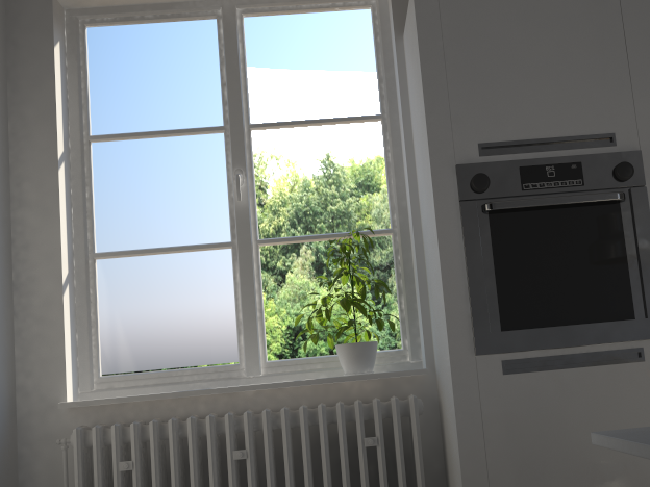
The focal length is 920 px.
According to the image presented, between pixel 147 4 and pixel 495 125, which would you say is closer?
pixel 495 125

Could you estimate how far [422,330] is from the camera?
133 inches

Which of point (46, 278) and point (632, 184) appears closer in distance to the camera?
point (632, 184)

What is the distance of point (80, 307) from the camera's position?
11.7 feet

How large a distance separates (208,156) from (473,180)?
1.23m

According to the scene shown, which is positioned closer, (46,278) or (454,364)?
(454,364)

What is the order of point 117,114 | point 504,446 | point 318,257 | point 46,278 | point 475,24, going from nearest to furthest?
1. point 504,446
2. point 475,24
3. point 46,278
4. point 117,114
5. point 318,257

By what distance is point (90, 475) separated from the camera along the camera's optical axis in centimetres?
329

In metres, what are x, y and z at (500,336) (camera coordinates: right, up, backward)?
(0.55, -0.29, -2.84)

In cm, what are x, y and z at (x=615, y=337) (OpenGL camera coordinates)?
(91, -30, -283)

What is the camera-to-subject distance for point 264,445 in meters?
3.33

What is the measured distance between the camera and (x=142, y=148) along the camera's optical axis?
3692 millimetres

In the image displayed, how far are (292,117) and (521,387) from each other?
991 centimetres

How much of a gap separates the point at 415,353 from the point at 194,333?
0.85 meters

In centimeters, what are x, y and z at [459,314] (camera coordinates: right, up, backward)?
(42, -22, -286)

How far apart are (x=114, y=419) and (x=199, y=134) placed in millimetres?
1137

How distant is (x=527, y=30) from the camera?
299cm

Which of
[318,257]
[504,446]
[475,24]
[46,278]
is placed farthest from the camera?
[318,257]

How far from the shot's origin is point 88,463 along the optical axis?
326cm

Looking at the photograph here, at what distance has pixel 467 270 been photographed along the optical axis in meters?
2.87

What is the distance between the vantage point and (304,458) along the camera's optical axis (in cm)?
317

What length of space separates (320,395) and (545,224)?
104 centimetres

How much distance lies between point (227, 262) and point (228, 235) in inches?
4.2
